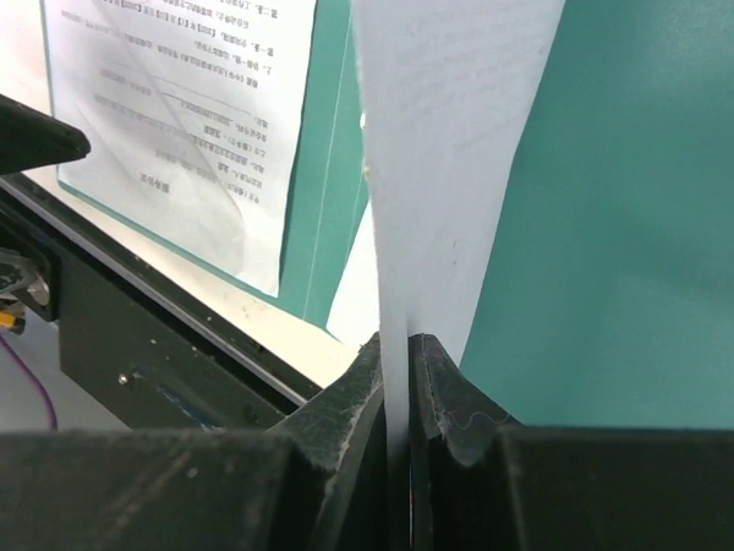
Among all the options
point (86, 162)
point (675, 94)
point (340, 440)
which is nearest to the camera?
point (340, 440)

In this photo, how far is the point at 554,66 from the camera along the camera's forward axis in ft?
0.65

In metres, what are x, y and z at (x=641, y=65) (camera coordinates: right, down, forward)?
(0.099, -0.075, 0.182)

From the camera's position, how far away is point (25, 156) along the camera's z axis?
0.28m

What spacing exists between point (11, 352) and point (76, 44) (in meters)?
0.35

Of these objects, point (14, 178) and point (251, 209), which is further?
point (14, 178)

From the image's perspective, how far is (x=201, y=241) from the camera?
13.45 inches

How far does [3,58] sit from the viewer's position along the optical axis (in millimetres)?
396

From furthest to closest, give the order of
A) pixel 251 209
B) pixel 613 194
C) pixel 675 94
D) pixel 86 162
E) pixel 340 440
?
pixel 86 162, pixel 251 209, pixel 613 194, pixel 675 94, pixel 340 440

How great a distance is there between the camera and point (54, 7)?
0.35 metres

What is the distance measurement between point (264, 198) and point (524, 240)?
148mm

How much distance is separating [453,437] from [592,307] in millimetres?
170

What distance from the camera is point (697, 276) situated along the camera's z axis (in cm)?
19.4

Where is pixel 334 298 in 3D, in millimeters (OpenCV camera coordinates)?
(-17, 13, 299)

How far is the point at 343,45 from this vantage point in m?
0.25

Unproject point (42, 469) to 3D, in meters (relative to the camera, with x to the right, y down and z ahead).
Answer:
(-0.020, 0.012, 0.034)

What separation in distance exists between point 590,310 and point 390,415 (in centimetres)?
15.4

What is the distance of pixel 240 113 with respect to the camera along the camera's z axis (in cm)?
29.2

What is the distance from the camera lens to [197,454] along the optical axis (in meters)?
0.03

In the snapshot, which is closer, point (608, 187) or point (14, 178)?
point (608, 187)

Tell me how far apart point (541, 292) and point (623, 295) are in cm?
3.5

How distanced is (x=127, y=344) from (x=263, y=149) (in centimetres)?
22.9

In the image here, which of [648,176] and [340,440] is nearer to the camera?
[340,440]
